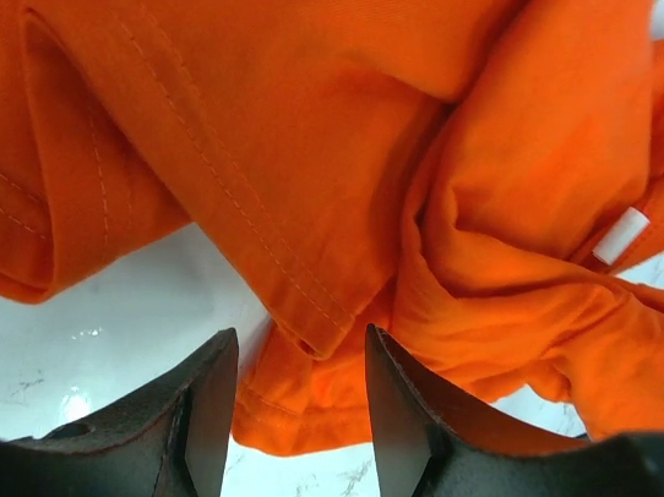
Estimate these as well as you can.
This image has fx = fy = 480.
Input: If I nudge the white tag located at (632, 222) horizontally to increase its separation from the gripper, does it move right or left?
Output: right
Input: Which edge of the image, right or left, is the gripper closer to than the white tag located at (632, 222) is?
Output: left
